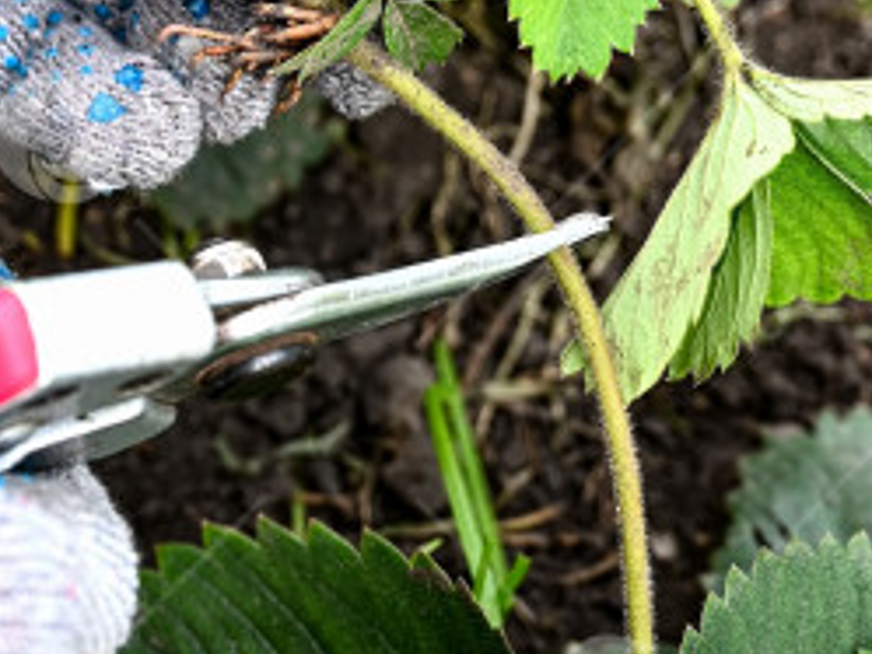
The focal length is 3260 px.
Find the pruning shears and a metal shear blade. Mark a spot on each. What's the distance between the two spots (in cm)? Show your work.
Pruning shears: pixel (162, 340), depth: about 46.3 cm
Metal shear blade: pixel (362, 295), depth: about 49.9 cm
Difference across the image: about 3.0 cm
Depth difference = 49.9 - 46.3 = 3.6 cm
Straight-line distance = sqrt(difference across the image^2 + depth difference^2) = sqrt(3.0^2 + 3.6^2) = 4.7 cm
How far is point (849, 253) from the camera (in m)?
0.54
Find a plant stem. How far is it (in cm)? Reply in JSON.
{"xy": [583, 330], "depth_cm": 54.1}
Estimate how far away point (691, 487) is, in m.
0.69
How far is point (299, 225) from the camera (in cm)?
69.9
